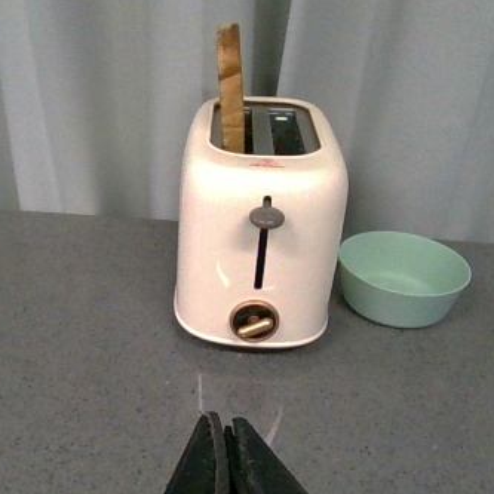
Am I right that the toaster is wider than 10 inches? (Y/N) N.
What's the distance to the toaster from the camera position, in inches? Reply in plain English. Close to 16.3 inches.
